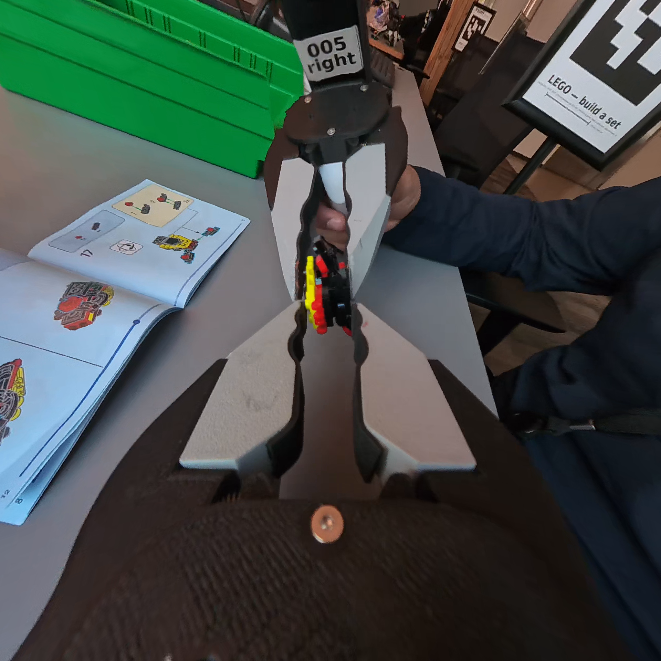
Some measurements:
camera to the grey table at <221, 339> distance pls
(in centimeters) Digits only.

19.2

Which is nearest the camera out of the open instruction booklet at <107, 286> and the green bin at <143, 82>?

open instruction booklet

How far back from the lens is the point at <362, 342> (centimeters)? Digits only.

10.2

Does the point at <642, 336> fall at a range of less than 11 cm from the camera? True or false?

False

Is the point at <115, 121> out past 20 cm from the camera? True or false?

True

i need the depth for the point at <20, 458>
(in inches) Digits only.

4.7

